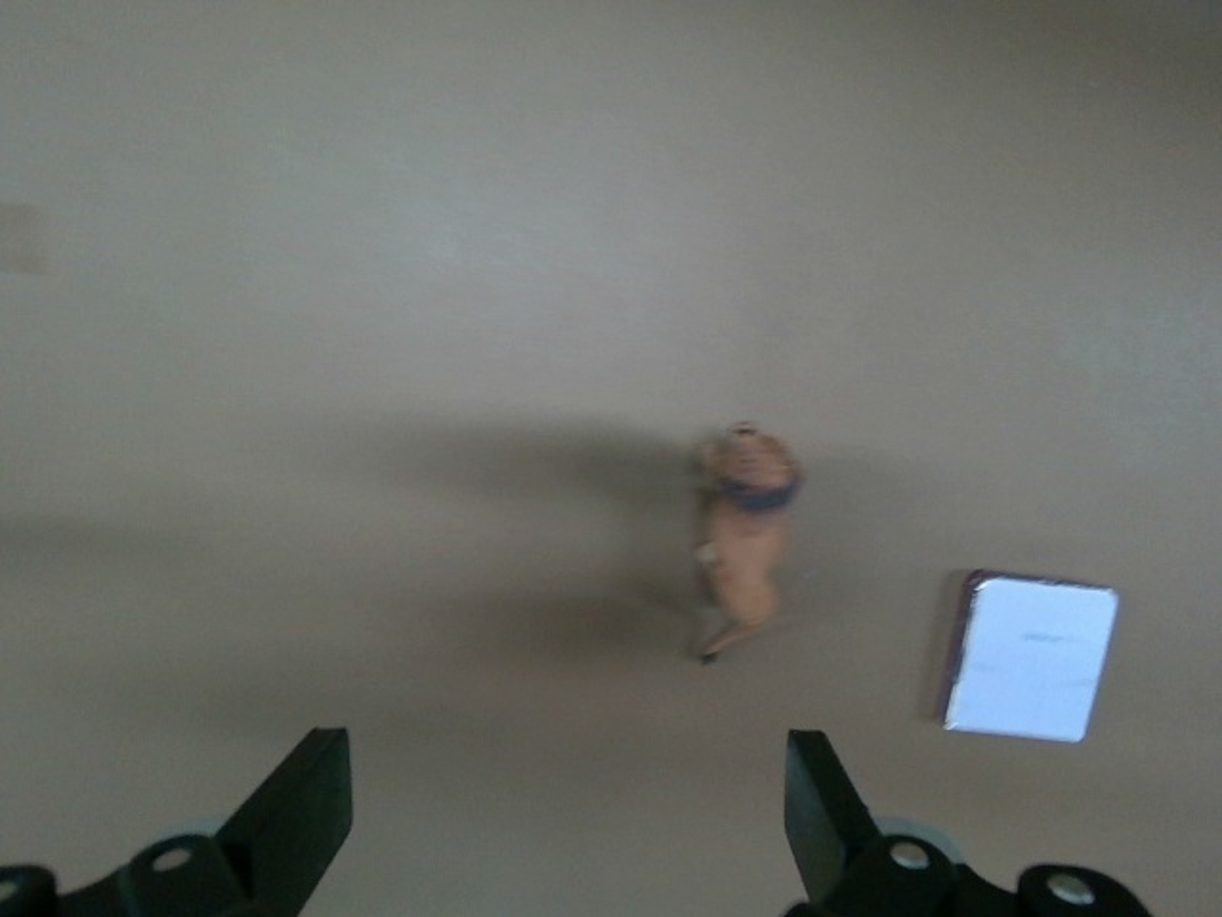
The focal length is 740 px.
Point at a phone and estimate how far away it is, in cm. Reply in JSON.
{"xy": [1033, 660], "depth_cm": 38.8}
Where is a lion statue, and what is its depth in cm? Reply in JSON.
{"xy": [747, 535], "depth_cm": 32.0}
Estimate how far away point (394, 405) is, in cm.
34.7
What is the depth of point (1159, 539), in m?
0.390
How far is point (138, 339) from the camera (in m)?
0.333
